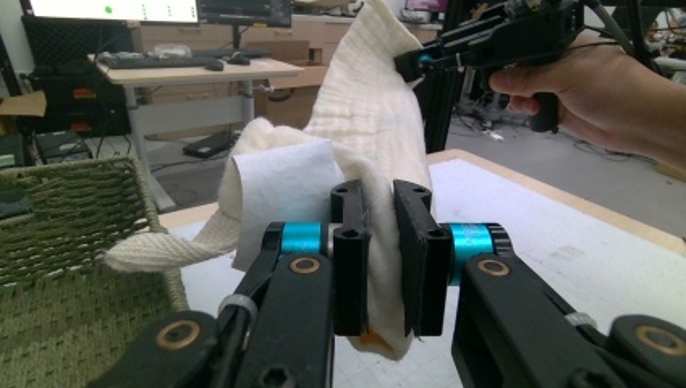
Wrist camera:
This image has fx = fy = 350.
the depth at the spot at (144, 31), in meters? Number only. 1.605
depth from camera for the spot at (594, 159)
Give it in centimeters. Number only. 290.6
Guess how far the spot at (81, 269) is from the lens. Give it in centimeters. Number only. 35.2
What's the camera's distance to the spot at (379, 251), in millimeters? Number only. 98
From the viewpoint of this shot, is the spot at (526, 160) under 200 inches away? Yes.
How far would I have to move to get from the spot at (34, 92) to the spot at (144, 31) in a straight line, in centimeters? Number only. 123.9
